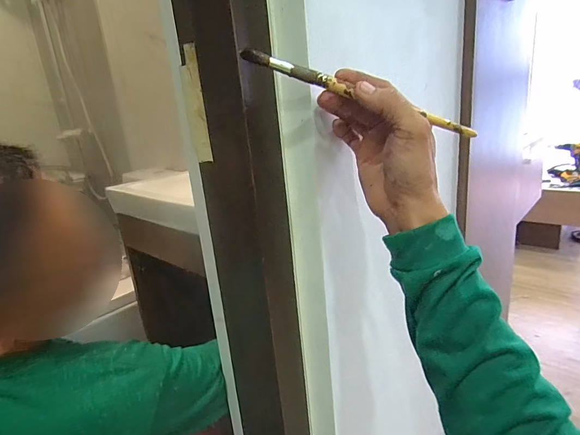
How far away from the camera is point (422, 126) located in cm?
28.7

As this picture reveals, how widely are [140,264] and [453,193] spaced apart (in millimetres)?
863

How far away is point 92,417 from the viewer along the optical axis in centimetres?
41.3

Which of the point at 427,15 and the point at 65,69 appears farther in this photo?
the point at 65,69

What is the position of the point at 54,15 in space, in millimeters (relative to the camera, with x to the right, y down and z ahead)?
(-1241, -1063, 1932)

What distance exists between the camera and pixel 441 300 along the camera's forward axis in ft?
0.993

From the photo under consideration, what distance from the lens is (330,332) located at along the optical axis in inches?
16.59

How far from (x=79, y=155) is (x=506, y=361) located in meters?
2.331

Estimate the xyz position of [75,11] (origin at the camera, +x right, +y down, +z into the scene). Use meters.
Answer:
(-1.146, -1.102, 1.961)

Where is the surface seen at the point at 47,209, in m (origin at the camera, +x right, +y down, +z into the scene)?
(-0.243, -0.008, 0.367)

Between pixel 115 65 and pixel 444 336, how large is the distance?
6.403 feet

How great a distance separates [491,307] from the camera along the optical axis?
29.3 centimetres

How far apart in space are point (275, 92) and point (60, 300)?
310mm

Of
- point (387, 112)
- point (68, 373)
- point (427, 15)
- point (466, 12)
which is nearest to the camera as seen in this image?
point (387, 112)

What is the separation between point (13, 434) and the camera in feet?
1.281

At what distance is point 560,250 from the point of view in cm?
227.8

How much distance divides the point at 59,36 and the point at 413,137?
2.336m

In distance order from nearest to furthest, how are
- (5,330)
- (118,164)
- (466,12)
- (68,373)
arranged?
(5,330), (68,373), (466,12), (118,164)

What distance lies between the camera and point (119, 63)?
1.766 m

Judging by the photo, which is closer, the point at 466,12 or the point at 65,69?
the point at 466,12

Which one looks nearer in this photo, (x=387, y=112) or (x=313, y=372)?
(x=387, y=112)

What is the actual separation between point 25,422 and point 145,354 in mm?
133

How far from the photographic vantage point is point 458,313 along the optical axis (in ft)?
0.968
